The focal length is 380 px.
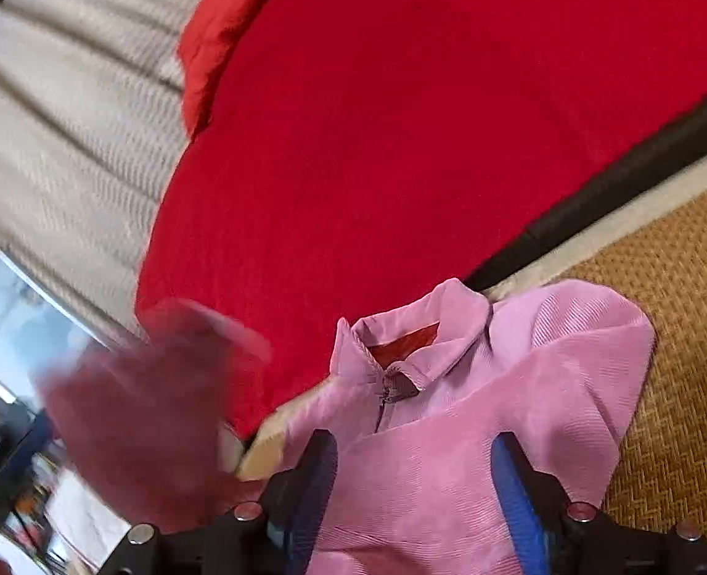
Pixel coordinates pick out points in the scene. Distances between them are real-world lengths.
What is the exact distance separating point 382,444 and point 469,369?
7.9 cm

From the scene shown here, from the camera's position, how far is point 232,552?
0.06 metres

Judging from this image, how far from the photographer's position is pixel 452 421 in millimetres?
186

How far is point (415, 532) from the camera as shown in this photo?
0.16 meters

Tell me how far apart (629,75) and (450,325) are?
0.901ft

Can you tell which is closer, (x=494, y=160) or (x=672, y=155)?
(x=672, y=155)

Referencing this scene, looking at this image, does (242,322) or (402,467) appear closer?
(402,467)

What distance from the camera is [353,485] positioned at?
0.21 m

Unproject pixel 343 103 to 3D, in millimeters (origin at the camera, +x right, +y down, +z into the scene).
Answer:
(-17, -215, 407)

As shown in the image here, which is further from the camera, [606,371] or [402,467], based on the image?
[402,467]

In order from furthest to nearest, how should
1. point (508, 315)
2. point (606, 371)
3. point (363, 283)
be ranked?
point (363, 283), point (508, 315), point (606, 371)

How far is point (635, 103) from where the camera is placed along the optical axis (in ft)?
0.75

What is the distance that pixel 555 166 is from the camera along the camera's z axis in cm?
28.3

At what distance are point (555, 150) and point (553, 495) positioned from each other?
0.30m

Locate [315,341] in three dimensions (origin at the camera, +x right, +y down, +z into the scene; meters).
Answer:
(-0.053, 0.073, 0.516)

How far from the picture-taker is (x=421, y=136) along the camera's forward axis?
360mm

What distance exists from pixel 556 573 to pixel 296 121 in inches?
19.55

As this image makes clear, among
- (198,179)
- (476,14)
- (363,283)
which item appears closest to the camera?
(476,14)

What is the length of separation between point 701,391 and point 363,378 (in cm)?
25.5

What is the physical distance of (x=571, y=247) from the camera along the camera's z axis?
0.867ft

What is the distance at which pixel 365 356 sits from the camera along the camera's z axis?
30.1 centimetres

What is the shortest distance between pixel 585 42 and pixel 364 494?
40.2 cm

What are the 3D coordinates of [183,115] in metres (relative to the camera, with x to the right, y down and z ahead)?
(-0.311, -0.314, 0.585)
